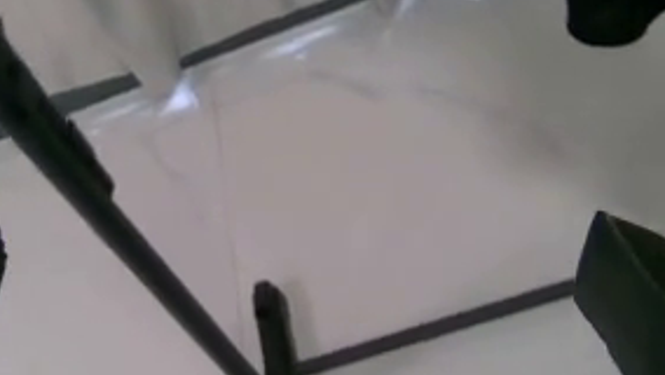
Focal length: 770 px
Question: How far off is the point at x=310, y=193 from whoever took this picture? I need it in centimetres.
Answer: 106.8 centimetres

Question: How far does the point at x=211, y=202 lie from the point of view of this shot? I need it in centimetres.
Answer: 110.5 centimetres

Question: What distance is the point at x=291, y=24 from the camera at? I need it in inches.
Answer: 50.2 inches

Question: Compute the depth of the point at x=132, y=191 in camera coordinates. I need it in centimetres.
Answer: 116.0 centimetres

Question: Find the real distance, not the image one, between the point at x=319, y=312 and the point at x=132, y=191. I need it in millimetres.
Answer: 396 millimetres

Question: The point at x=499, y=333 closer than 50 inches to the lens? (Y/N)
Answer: Y

